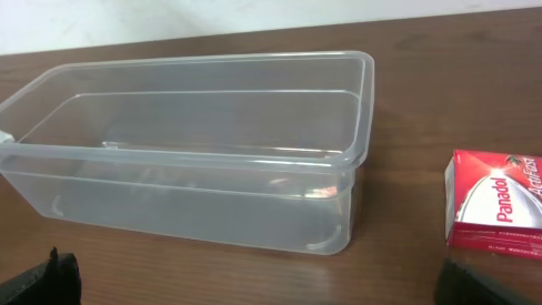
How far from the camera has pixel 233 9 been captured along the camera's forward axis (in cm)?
57.9

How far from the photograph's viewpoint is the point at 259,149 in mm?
351

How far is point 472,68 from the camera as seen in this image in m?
0.408

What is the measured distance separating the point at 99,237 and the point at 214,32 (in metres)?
0.419

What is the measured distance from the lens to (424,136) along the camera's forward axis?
0.336 metres

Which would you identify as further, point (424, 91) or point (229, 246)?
point (424, 91)

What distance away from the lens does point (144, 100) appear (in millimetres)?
335

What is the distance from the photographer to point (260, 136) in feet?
1.117

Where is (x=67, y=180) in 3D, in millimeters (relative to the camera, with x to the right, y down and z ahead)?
(-153, 21, 263)

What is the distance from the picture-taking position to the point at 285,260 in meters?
0.259

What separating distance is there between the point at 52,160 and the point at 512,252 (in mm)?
316

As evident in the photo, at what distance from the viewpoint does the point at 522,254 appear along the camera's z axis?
23.4 cm

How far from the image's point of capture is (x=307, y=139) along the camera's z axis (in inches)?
12.97

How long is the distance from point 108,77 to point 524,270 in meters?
0.356

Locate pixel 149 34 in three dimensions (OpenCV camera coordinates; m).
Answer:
(-0.220, -0.213, 0.641)

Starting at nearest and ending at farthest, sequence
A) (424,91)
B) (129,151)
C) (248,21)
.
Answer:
(129,151) → (424,91) → (248,21)

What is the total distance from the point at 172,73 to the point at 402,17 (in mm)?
381

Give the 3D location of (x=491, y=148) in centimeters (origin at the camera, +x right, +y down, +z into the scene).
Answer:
(18.7, -0.4, 31.2)

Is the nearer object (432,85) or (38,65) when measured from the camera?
(432,85)

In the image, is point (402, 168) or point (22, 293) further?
point (402, 168)

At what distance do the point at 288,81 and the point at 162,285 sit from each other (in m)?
0.184

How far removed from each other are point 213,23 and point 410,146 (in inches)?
16.15

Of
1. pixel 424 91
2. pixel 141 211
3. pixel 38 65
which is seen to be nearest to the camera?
pixel 141 211
